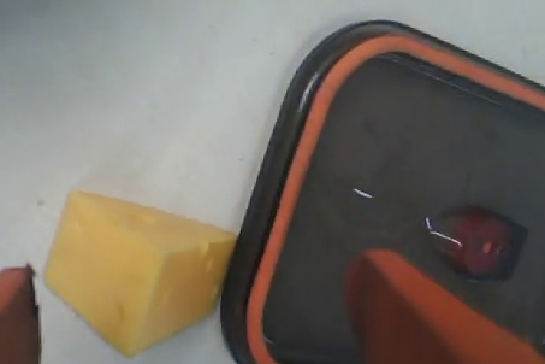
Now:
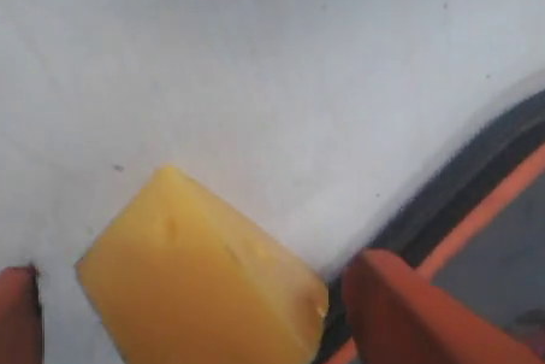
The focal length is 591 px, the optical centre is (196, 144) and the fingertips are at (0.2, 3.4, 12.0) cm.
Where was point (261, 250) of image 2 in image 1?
[147, 217]
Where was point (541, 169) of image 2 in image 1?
[329, 100]
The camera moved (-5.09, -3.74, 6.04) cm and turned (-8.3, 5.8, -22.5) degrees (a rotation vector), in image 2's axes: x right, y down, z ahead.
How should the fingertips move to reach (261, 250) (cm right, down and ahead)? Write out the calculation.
Match in image 1: (147, 217)
Lens distortion: small
Without the rotation = (147, 217) rotated by (8.3, -5.8, 22.5) degrees = (80, 97)
Shift in x = 80 - 261 = -181 px
Pixels from centre = 80 - 196 = -116 px
Depth = (focal length × move right - pixels from centre × move ahead) / shift = (591 × (-5.09) - (-116) × 6.04) / (-181) = (-3008.19 - (-700.64)) / (-181) = -2307.55 / (-181) = 12.7 cm
Right of the camera = (x - centre x) × depth / focal length = (261 - 196) × 12.7 / 591 = 1.4 cm
Down from the camera = (y - centre y) × depth / focal length = (250 - 144) × 12.7 / 591 = 2.3 cm
Offset = (right, down, depth) - fingertips = (1.4, 2.3, 12.7) - (0.2, 3.4, 12.0) = (1.2, -1.1, 0.7) cm
Would closing now pinch that exact spot? maybe
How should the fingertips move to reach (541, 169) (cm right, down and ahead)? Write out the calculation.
Match in image 1: (329, 100)
Lens distortion: small
Without the rotation = (329, 100) rotated by (8.3, -5.8, 22.5) degrees = (293, 59)
Shift in x = 293 - 541 = -248 px
Pixels from centre = 293 - 196 = 97 px
Depth = (focal length × move right - pixels from centre × move ahead) / shift = (591 × (-5.09) - 97 × 6.04) / (-248) = (-3008.19 - 585.88) / (-248) = -3594.07 / (-248) = 14.5 cm
Right of the camera = (x - centre x) × depth / focal length = (541 - 196) × 14.5 / 591 = 8.5 cm
Down from the camera = (y - centre y) × depth / focal length = (169 - 144) × 14.5 / 591 = 0.6 cm
Offset = (right, down, depth) - fingertips = (8.5, 0.6, 14.5) - (0.2, 3.4, 12.0) = (8.3, -2.8, 2.5) cm
Would closing now pinch that exact spot? no
